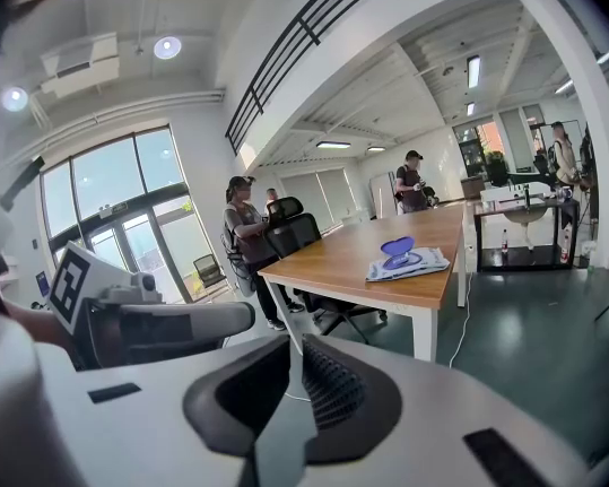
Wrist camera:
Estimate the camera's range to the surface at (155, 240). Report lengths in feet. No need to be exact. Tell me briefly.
Approximately 10ft.
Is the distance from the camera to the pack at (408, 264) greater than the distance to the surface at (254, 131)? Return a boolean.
false
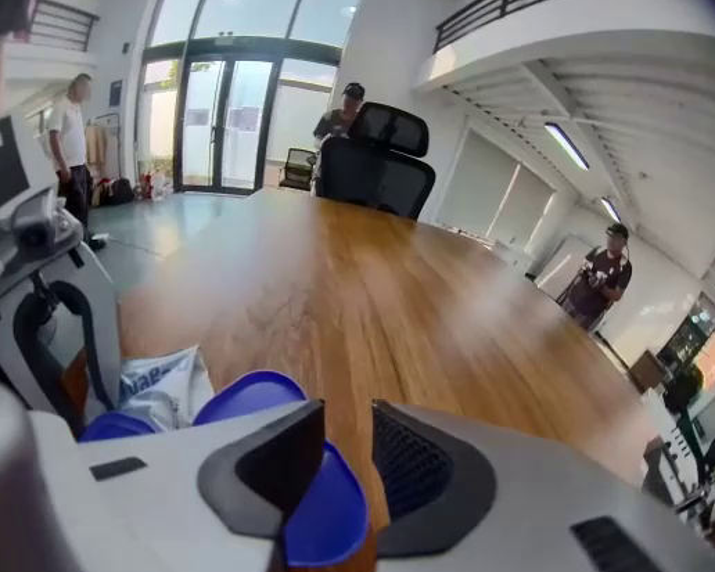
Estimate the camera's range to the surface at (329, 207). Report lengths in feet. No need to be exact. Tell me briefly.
Approximately 2ft.
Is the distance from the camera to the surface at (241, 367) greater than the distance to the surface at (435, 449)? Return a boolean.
true
